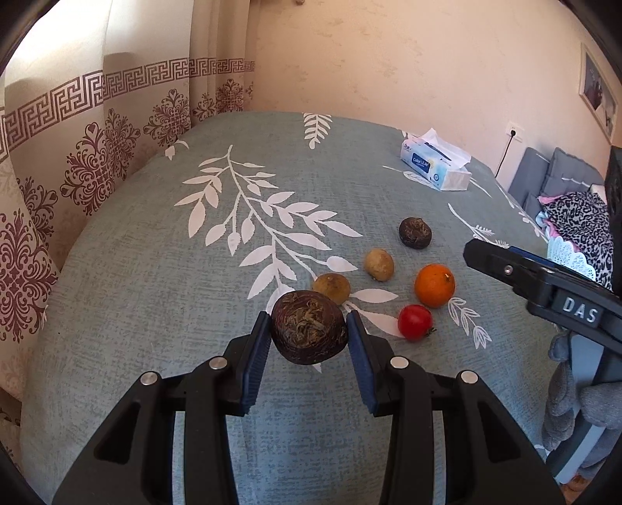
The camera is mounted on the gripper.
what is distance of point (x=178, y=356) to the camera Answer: Roughly 13.6 cm
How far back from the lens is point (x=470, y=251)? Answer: Roughly 12.8 cm
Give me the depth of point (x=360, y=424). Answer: Roughly 12.2 cm
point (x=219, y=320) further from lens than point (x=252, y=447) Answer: Yep
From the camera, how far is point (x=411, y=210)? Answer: Roughly 30.2 cm
